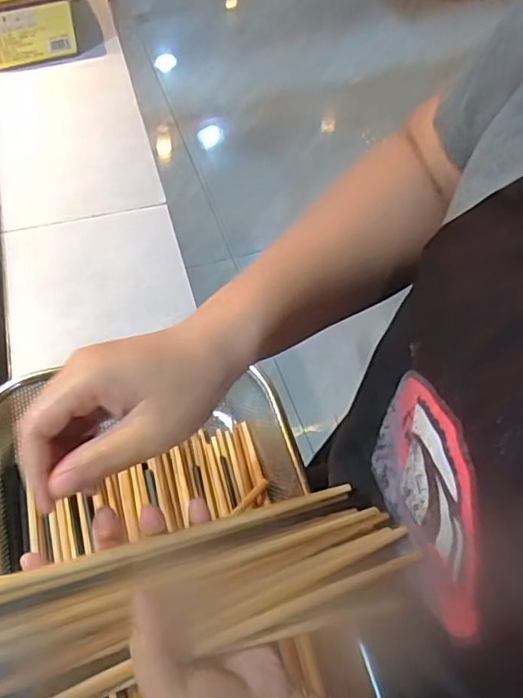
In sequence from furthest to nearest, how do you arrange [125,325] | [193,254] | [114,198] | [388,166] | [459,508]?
1. [193,254]
2. [114,198]
3. [125,325]
4. [388,166]
5. [459,508]

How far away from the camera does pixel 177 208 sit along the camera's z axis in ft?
6.070

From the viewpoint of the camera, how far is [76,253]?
631 mm

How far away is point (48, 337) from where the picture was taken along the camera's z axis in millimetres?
573

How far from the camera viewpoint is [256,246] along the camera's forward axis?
186.9 cm

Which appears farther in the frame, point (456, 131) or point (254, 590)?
point (456, 131)

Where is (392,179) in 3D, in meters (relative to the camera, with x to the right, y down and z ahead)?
(0.075, -0.104, 0.373)

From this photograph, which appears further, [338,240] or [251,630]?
[338,240]

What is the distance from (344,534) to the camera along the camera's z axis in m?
0.329

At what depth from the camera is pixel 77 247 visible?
0.636m

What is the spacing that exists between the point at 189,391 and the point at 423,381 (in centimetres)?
11.0

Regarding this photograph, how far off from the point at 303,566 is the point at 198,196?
1718 mm

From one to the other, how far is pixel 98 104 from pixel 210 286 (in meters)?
0.943

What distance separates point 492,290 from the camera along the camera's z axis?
9.92 inches

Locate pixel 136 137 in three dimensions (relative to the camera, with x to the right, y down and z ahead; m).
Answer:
(-0.177, -0.288, 0.748)

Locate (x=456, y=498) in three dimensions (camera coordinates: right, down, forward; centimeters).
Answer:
(7.5, 6.1, 24.1)

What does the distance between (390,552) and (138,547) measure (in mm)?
140

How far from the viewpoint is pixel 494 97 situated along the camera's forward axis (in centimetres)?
32.3

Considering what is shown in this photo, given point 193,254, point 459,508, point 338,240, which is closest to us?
point 459,508

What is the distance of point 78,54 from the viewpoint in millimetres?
835

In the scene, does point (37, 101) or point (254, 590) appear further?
point (37, 101)

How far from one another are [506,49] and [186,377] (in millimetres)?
230

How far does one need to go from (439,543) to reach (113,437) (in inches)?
6.13
